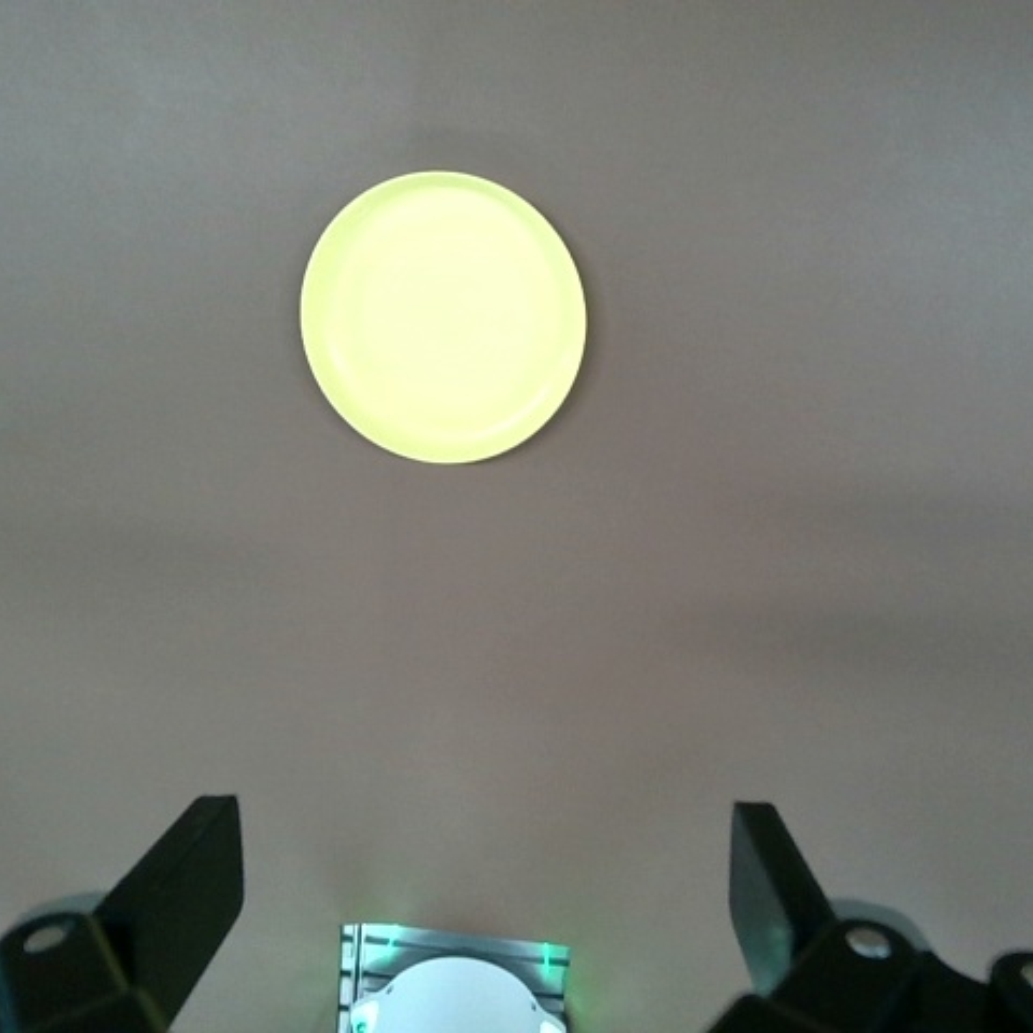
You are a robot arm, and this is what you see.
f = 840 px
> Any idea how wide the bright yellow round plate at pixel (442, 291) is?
Looks like 7.2 in.
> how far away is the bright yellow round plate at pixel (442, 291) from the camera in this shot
21.5 in, roughly.
